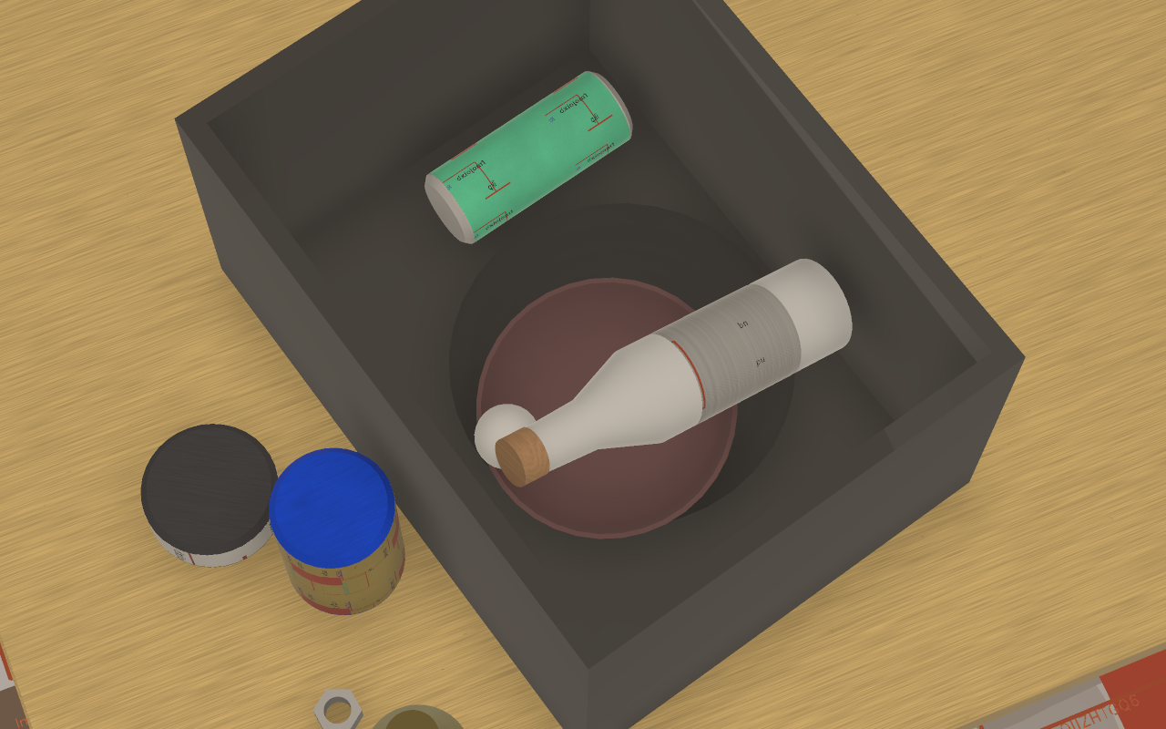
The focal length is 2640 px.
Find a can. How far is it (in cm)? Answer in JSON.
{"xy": [528, 157], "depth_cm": 168.5}
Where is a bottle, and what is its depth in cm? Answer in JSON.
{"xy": [690, 370], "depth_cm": 152.7}
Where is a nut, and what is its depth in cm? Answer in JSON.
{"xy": [333, 698], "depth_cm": 160.3}
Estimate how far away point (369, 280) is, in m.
1.71
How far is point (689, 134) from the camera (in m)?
1.69
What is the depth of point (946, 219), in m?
1.73
